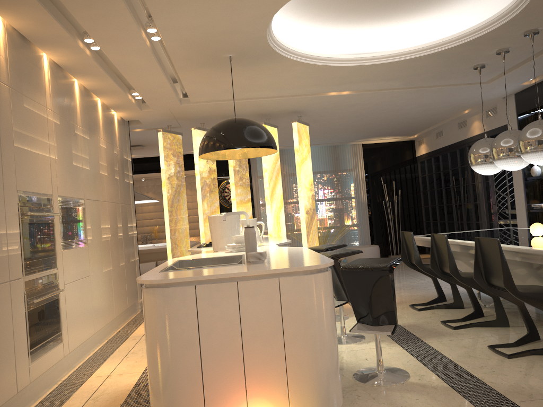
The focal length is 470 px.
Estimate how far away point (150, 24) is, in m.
3.615
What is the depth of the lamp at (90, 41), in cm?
384.5
